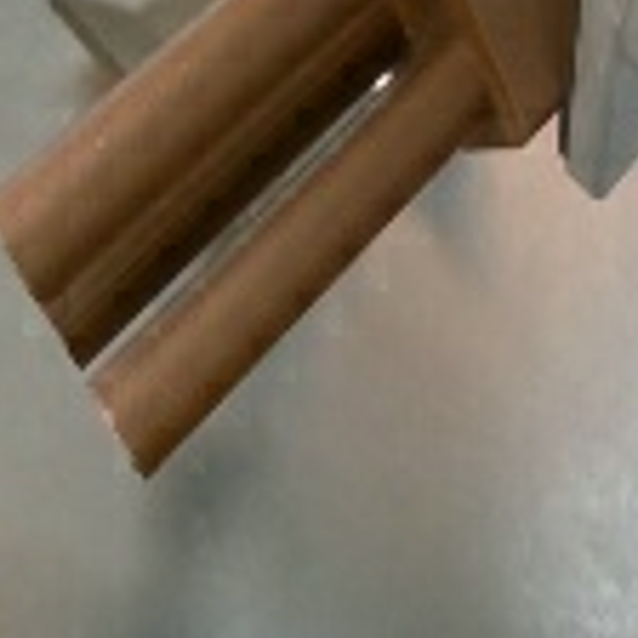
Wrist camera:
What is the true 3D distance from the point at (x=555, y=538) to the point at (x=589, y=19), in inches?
The vector from the point at (x=555, y=538) to the point at (x=589, y=19) has a length of 7.2 inches.

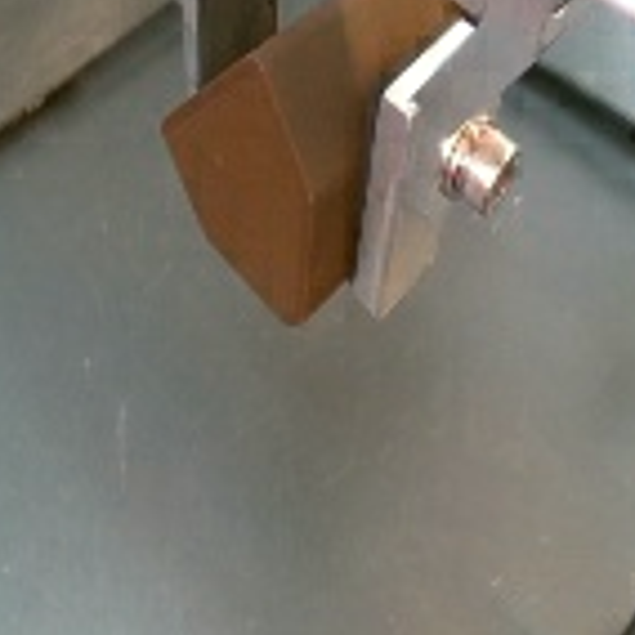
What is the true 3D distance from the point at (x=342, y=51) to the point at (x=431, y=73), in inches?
The vector from the point at (x=342, y=51) to the point at (x=431, y=73) has a length of 0.9 inches.

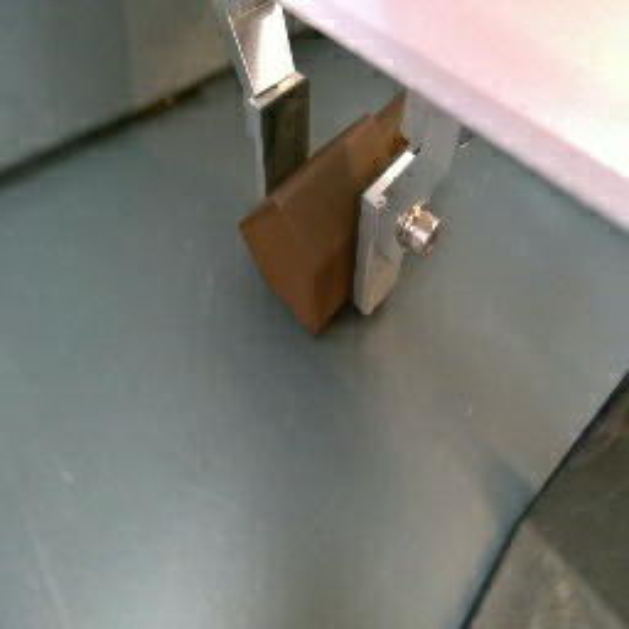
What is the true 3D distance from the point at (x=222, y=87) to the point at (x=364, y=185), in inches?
The vector from the point at (x=222, y=87) to the point at (x=364, y=185) has a length of 5.3 inches.

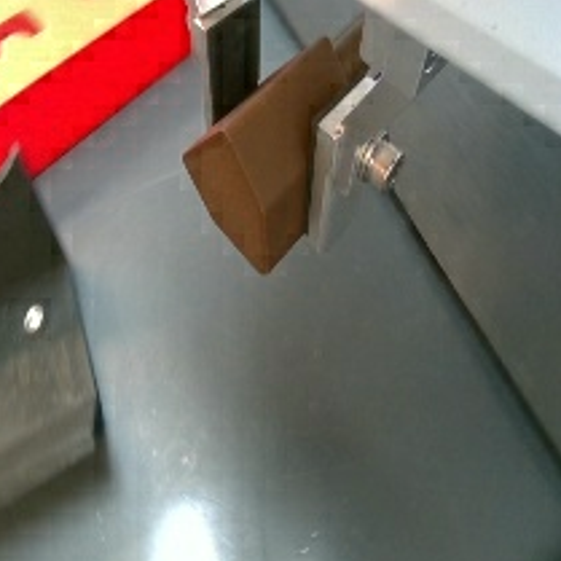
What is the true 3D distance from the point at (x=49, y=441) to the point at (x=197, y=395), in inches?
The vector from the point at (x=49, y=441) to the point at (x=197, y=395) has a length of 2.9 inches.

